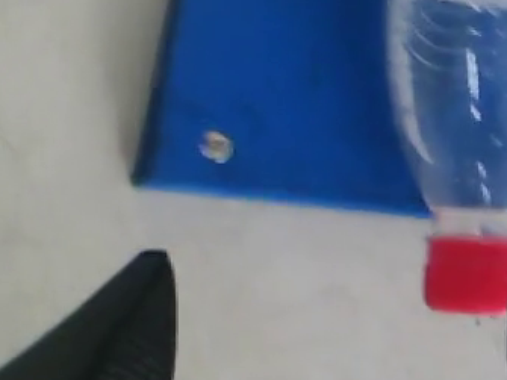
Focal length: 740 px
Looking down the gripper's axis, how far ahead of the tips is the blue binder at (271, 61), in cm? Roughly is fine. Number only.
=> 11
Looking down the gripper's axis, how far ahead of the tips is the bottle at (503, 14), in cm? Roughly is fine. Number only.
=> 9
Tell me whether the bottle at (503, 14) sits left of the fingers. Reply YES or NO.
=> NO
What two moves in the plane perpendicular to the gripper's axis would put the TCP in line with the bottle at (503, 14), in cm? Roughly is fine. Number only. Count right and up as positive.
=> (4, 3)
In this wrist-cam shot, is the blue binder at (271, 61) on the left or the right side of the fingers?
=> left
